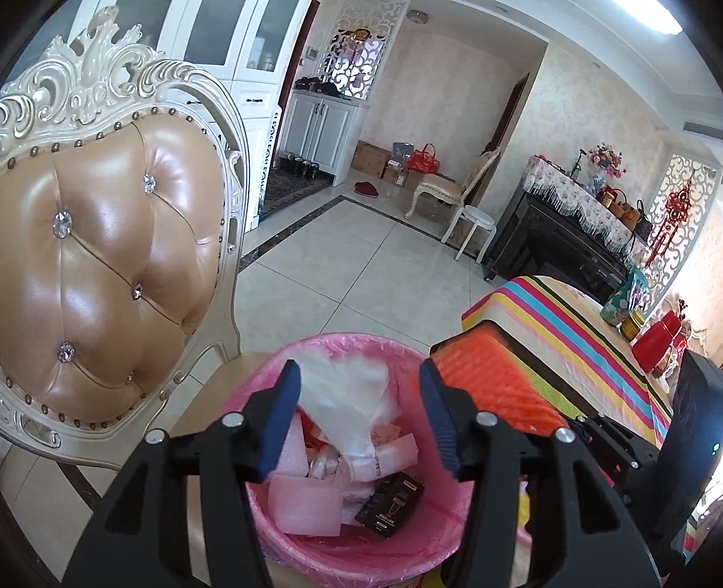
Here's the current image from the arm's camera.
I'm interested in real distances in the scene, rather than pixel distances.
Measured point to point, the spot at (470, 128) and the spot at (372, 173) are 1.57 m apart.
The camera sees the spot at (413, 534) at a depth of 0.21 m.
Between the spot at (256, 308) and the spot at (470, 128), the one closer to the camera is the spot at (256, 308).
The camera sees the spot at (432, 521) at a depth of 0.21 m.
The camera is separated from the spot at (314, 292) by 1.54 m.
